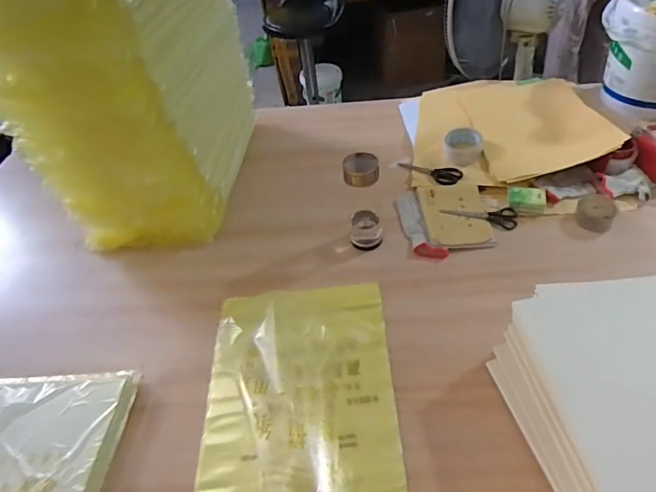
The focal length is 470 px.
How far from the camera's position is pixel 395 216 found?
38.12 inches

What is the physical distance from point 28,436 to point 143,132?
1.645 feet

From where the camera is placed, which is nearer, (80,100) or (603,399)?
(603,399)

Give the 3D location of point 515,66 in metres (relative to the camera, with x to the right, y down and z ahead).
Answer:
(0.558, -0.534, 1.329)

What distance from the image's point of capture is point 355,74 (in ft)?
8.50

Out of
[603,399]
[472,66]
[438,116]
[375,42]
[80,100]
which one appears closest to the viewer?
[603,399]

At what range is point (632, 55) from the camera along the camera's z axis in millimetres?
1015

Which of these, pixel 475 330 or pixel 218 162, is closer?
pixel 475 330

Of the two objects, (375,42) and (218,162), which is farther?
(375,42)

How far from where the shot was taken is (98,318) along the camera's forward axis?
3.753 feet

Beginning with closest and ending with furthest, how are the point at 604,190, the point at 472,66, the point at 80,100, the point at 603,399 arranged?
the point at 603,399 → the point at 80,100 → the point at 604,190 → the point at 472,66

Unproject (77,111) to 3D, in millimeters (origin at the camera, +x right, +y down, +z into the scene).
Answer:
(-406, -221, 791)

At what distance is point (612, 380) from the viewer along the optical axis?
23.88 inches

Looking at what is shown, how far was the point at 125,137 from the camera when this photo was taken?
2.750 feet

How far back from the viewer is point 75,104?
77.7cm

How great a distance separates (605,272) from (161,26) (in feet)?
2.89

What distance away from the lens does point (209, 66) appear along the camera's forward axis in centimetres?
93.6

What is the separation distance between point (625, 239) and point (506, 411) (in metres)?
0.45

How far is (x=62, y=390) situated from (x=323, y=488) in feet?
1.56

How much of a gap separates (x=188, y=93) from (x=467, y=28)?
817 millimetres

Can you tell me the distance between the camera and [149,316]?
1.12 m

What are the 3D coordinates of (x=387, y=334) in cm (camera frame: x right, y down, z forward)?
(10.3, 15.0, 79.0)

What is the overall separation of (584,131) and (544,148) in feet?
0.31
